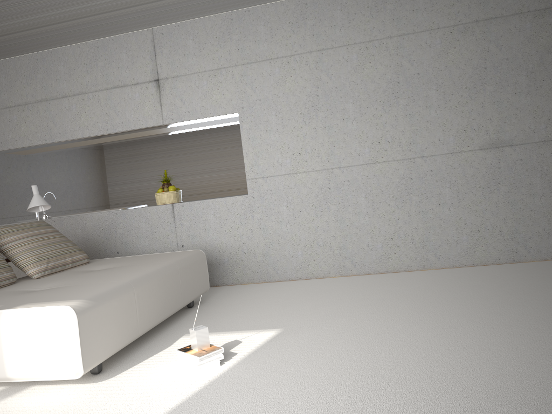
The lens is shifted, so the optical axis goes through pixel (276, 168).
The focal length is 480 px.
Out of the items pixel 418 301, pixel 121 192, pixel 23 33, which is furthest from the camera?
pixel 121 192

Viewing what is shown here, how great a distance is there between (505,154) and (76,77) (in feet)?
16.6

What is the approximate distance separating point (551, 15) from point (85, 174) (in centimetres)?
843

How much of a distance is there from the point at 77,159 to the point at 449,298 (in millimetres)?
7882

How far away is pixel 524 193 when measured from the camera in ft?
15.8

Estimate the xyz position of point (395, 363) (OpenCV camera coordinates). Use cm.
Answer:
(67, 110, 269)

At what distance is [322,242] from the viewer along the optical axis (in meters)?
5.27

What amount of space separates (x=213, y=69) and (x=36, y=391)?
3.72 metres

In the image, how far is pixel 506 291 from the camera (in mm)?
3855

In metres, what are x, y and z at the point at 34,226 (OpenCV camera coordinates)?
(-2.36, 0.56, 4.65)

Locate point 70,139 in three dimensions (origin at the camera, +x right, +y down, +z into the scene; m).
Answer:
(-2.58, -0.36, 5.99)

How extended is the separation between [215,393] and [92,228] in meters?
3.87

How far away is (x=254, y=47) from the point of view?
17.9 ft

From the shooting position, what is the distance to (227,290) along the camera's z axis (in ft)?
17.2

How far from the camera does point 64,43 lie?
5915 mm

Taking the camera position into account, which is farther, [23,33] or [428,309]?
[23,33]

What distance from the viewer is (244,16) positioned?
5.48 m

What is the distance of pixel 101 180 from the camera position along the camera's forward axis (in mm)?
10210

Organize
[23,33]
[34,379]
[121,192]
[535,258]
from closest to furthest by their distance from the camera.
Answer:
[34,379]
[535,258]
[23,33]
[121,192]

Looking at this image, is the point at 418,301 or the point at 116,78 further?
the point at 116,78

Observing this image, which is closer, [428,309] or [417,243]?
[428,309]

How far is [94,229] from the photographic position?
589 centimetres

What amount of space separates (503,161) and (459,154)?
16.8 inches
